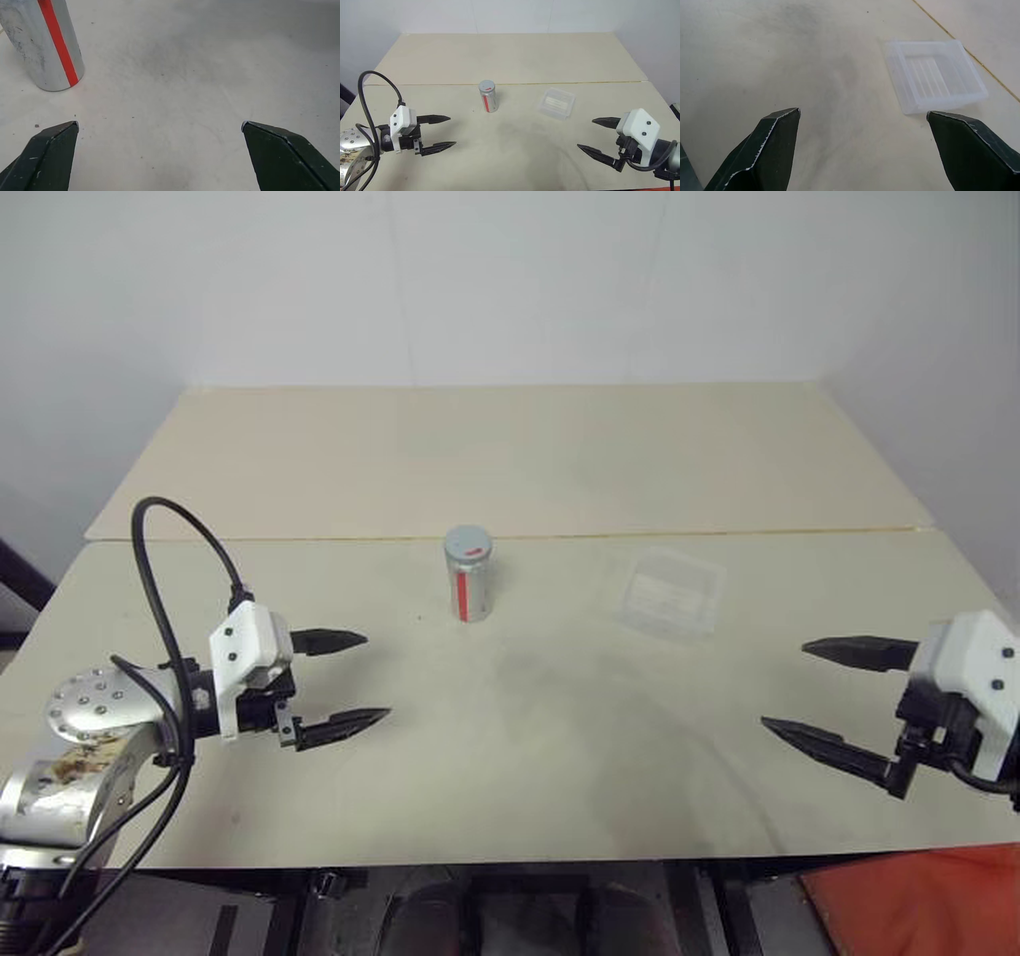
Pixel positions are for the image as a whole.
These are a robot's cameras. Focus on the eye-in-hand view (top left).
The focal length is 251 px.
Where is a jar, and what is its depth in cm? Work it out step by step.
Position in the image: (40, 28)
Opposite edges: (6, 33), (66, 2)
Size in the image = sqrt((66 - 6)^2 + (33 - 2)^2) = 68 px
True size ≈ 5.2 cm
Depth = focal length * true size / size in the image = 251 * 5.2 / 68 = 19.2 cm
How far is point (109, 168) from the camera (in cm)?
18.6
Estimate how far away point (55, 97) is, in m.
0.23
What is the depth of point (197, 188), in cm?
17.4
